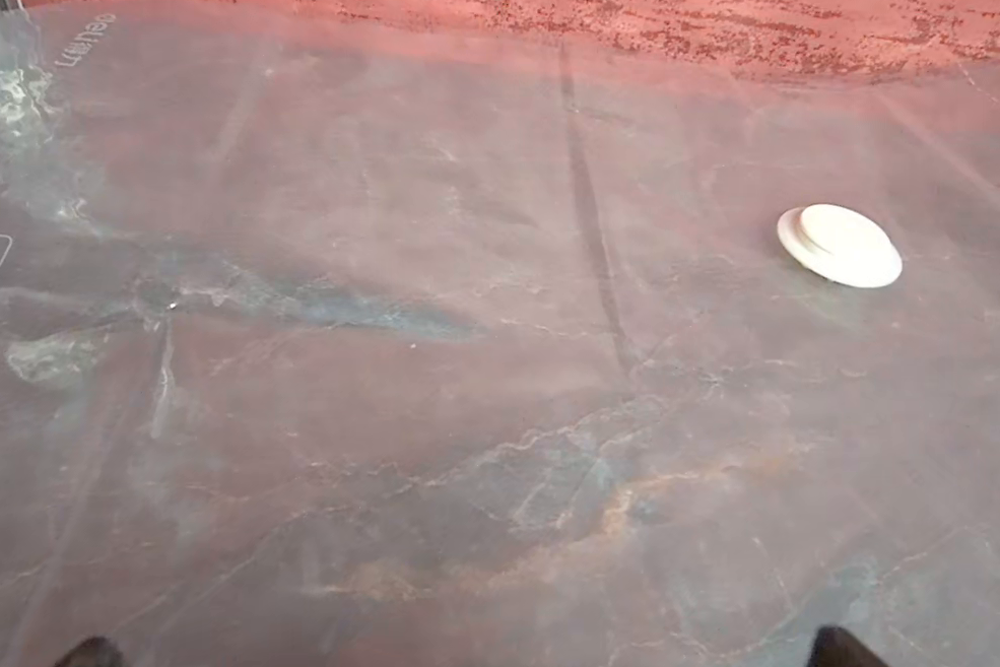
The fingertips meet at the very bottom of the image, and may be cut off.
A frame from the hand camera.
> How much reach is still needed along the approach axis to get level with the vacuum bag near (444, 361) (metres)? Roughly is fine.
0.15 metres.
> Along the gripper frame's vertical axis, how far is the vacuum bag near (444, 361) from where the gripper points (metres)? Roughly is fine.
Down 0.05 metres.
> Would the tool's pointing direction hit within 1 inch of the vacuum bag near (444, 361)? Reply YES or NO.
NO.
